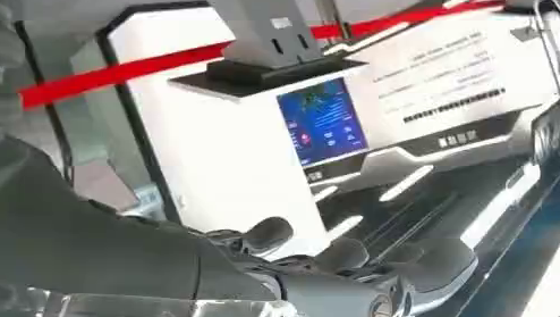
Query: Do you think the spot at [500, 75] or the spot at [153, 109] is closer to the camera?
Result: spot at [153, 109]
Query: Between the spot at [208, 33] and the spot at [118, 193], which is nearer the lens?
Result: spot at [118, 193]
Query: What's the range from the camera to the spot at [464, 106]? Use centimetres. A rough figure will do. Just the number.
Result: 714
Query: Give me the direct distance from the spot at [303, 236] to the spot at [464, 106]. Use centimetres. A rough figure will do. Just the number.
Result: 441
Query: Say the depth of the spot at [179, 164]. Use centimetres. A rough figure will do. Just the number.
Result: 358
